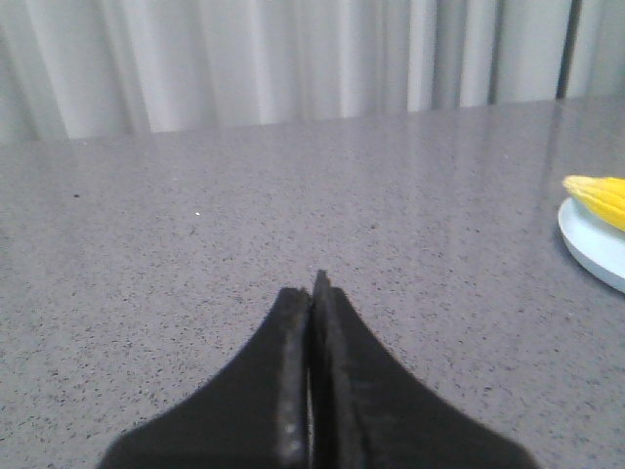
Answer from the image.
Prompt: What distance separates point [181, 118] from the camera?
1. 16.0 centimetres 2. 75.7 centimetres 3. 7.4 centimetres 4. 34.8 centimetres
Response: 2

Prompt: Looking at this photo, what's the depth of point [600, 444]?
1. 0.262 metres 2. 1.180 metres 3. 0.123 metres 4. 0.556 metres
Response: 1

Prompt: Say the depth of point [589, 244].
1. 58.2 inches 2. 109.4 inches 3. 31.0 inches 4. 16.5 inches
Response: 4

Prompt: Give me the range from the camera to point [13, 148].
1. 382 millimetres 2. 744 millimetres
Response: 2

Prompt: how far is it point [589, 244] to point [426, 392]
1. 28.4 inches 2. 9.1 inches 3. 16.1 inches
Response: 3

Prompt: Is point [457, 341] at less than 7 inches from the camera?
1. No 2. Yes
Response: 1

